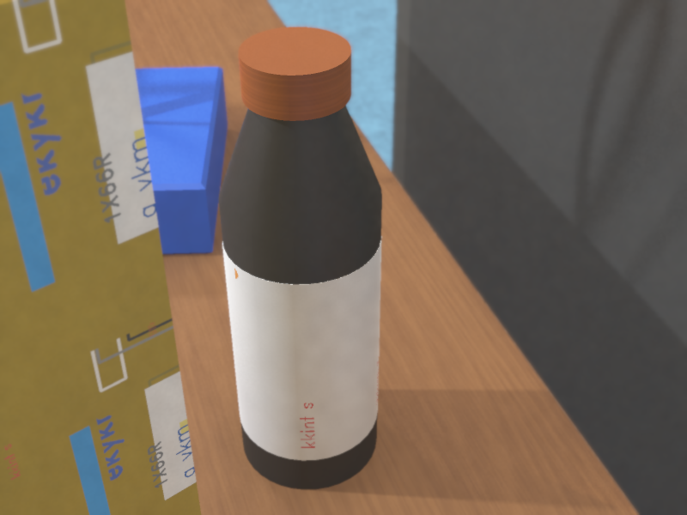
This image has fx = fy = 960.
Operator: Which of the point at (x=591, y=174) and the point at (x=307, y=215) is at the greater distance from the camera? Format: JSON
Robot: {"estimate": "point at (x=591, y=174)"}
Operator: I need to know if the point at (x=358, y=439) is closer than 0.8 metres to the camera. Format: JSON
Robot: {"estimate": true}
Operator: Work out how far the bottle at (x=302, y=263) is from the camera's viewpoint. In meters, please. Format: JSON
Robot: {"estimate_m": 0.268}
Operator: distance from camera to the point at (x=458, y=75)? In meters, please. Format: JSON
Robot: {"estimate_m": 0.720}
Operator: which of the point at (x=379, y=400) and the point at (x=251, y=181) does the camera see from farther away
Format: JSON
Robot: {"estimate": "point at (x=379, y=400)"}
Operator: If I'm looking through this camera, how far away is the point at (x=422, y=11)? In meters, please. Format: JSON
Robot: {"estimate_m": 0.762}
